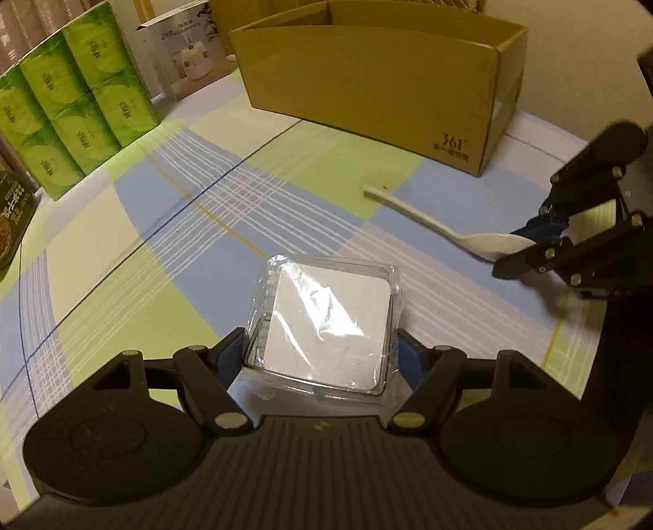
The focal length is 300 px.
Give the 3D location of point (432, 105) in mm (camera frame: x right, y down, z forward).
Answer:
(97, -137, 233)

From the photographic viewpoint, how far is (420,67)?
0.21m

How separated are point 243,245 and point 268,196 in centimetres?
6.0

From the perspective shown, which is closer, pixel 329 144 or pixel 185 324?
pixel 185 324

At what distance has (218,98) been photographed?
0.46 metres

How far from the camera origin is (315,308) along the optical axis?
0.475 ft

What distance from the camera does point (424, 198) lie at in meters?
0.26

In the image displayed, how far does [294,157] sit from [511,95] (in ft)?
0.84

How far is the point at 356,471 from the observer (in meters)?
0.04

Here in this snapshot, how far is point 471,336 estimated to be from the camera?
0.586ft

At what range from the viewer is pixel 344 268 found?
152 mm

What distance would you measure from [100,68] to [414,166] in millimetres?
484

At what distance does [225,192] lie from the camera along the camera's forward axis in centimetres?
30.2

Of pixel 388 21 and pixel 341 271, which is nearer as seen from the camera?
pixel 341 271

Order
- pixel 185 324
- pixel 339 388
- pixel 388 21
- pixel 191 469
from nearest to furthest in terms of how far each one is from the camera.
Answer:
1. pixel 191 469
2. pixel 339 388
3. pixel 185 324
4. pixel 388 21

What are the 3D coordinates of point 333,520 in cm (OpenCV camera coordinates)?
(0.2, 4.0, 3.5)

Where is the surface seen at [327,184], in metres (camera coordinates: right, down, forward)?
(0.005, -0.072, 0.284)

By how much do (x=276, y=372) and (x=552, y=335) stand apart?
185 mm

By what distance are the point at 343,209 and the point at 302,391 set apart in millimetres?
168

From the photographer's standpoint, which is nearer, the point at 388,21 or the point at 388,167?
the point at 388,167

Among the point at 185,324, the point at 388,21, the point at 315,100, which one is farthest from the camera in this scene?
the point at 388,21

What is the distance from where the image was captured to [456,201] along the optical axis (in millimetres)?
248

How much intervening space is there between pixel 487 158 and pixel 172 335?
0.33 metres
